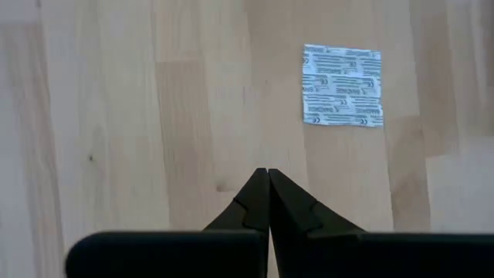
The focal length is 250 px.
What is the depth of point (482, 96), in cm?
29.4
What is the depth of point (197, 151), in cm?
24.3
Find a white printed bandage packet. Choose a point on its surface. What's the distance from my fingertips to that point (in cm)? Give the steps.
Where the fingertips would meet: at (270, 180), depth ≈ 10.9 cm
White printed bandage packet: at (340, 69), depth ≈ 26.7 cm
Ahead = object depth - fingertip depth = 26.7 - 10.9 = 15.8 cm
Right of the fingertips ≈ 9.1 cm
Down from the fingertips ≈ -9.1 cm
Straight-line distance = √(ahead² + right² + down²) = √(15.8² + 9.1² + (-9.1)²) = 20.4 cm
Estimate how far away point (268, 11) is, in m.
0.257
